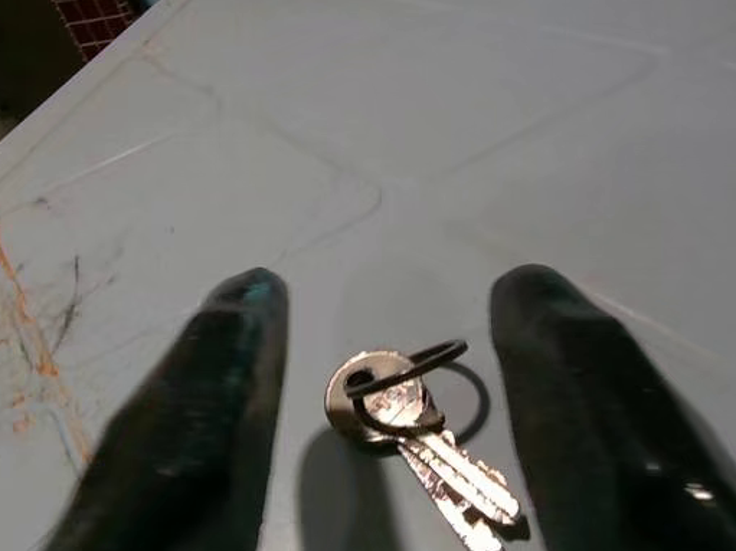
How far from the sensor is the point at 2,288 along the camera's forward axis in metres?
0.184

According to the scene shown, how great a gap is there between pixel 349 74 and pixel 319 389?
0.529ft

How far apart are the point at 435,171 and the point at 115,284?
0.104 m

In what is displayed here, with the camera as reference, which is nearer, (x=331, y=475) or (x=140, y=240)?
(x=331, y=475)

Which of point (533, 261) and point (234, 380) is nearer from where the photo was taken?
point (234, 380)

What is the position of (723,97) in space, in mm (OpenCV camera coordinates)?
(110, -55, 180)

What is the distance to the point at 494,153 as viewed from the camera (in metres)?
0.183

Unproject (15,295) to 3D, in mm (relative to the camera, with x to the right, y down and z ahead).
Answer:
(-111, 6, 180)

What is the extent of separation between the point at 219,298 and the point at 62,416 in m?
0.076

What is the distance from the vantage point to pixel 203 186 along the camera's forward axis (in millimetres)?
204

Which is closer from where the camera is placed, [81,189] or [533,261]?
[533,261]

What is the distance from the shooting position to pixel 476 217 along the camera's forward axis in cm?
16.2

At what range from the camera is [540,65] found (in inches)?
8.60

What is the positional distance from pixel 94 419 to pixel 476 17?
228mm

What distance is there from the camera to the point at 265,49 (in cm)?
28.7

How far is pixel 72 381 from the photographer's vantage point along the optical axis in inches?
5.83

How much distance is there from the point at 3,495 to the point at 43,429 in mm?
16

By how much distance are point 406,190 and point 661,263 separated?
74mm

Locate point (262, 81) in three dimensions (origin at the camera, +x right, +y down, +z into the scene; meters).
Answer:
(-0.048, -0.088, 0.260)

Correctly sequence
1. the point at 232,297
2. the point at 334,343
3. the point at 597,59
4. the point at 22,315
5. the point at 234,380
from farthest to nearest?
the point at 597,59 > the point at 22,315 > the point at 334,343 > the point at 232,297 > the point at 234,380

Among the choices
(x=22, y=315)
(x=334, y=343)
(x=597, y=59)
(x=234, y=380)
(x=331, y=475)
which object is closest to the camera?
(x=234, y=380)

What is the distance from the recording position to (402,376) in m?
0.126

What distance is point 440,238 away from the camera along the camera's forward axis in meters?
0.159
